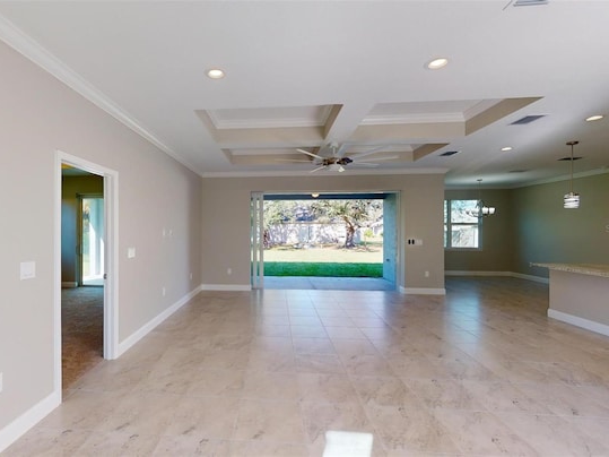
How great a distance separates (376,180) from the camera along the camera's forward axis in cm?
673

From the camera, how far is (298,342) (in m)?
3.75

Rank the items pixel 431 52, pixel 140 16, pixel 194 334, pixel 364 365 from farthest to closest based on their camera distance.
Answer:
pixel 194 334, pixel 364 365, pixel 431 52, pixel 140 16

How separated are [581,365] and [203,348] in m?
4.06

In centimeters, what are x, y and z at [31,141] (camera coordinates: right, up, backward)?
(-195, 61, -197)

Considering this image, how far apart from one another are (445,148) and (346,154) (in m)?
1.60

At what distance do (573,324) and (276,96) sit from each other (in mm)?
5386

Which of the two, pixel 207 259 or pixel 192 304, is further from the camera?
pixel 207 259

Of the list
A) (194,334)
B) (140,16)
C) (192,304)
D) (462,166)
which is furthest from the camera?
(462,166)

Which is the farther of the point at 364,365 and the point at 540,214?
the point at 540,214

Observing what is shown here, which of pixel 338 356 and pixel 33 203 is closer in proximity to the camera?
pixel 33 203

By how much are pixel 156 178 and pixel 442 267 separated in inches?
238

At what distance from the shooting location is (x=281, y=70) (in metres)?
2.42

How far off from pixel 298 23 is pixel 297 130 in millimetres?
2437

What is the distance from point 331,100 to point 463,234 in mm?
8228

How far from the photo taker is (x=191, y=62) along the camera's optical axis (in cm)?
224

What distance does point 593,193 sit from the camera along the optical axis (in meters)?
7.30

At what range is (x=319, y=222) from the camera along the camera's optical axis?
15.7 metres

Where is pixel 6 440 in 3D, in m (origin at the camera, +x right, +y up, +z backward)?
(-1.92, -1.37, -1.77)

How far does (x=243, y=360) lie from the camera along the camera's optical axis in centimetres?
315

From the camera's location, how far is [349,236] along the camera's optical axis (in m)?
15.6

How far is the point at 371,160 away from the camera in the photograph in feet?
17.6

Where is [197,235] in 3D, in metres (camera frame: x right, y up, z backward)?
(-2.38, -0.16, -6.36)
